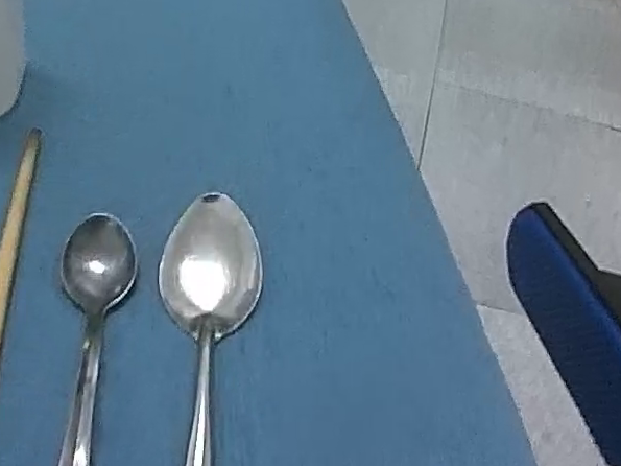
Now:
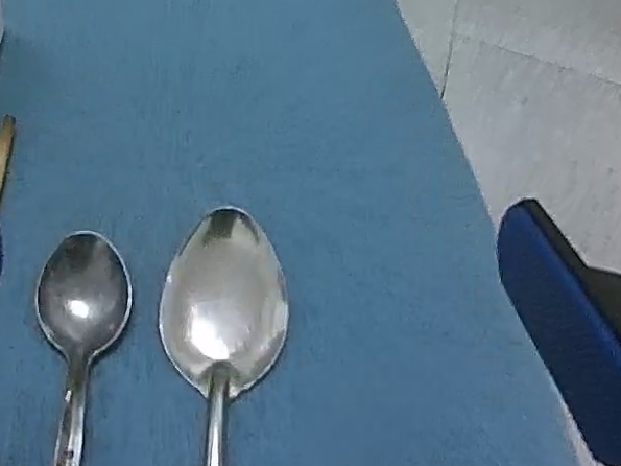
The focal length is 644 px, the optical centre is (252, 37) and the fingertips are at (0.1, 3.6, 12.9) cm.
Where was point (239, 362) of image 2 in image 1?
[222, 311]
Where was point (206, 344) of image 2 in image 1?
[196, 298]
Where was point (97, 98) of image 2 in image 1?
[108, 115]
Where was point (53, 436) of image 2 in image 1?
[74, 370]
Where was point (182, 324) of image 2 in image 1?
[176, 282]
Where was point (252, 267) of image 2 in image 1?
[233, 237]
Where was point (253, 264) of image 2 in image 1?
[234, 236]
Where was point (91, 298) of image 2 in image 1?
[106, 261]
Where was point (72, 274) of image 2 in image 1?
[90, 244]
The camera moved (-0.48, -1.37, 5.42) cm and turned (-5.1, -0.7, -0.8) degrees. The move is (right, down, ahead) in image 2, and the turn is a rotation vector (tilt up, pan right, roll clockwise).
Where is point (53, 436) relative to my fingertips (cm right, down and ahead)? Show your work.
Same point in image 1: (74, 370)
Lens distortion: too large to triangulate
Estimated depth ≈ 14.1 cm
Right of the camera ≈ -5.3 cm
Down from the camera ≈ 10.6 cm
Offset = (right, down, depth) - fingertips = (-5.3, 10.6, 14.1) - (0.1, 3.6, 12.9) = (-5.4, 7.0, 1.2) cm
Would the fingertips close on that exact spot? no
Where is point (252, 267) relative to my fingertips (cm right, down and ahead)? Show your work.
Same point in image 1: (233, 237)
Lens distortion: small
Corrected for the turn = (233, 237) rotated by (5.1, 0.7, 0.8) degrees = (239, 175)
Shift in y = 175 - 267 = -92 px
Pixels from centre = 175 - 37 = 138 px
Depth = (focal length * move down - pixels from centre * move ahead) / shift = (644 * (-1.37) - 138 * 5.42) / (-92) = (-882.28 - 747.96) / (-92) = -1630.24 / (-92) = 17.7 cm
Right of the camera ≈ 0.0 cm
Down from the camera ≈ 6.6 cm
Offset = (right, down, depth) - fingertips = (0.0, 6.6, 17.7) - (0.1, 3.6, 12.9) = (-0.1, 3.0, 4.8) cm
Would the fingertips close on that exact spot? no
